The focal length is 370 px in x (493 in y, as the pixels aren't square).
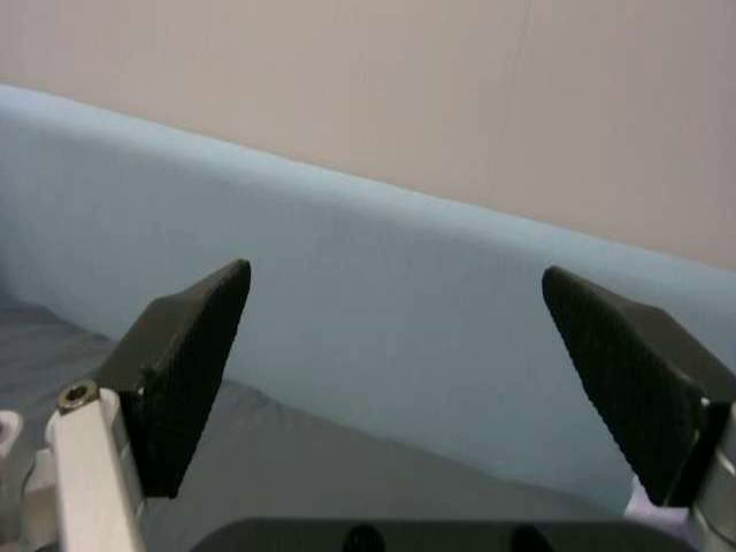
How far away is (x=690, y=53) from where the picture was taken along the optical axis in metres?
0.65

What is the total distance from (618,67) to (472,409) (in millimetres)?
545

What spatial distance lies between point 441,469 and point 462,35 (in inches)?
24.18

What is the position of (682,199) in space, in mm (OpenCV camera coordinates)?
(606, -113, 705)

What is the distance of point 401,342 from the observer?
72.7cm

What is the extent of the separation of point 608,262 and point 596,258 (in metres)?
0.02

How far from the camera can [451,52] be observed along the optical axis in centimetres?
71.6

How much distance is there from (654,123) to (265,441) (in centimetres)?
83.4

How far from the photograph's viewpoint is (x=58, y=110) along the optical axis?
0.81m

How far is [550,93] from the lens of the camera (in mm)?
704

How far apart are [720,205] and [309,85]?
2.668ft

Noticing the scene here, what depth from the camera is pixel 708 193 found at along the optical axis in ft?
2.28

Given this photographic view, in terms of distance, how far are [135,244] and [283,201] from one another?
13.45 inches

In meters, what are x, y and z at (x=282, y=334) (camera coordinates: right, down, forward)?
(-0.169, 0.086, 0.762)

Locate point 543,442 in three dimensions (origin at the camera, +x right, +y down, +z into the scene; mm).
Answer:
(339, 234, 706)

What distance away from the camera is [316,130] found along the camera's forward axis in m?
0.80

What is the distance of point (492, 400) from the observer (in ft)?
2.34

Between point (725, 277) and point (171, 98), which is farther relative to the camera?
point (171, 98)

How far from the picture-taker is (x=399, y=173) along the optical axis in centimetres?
78.8
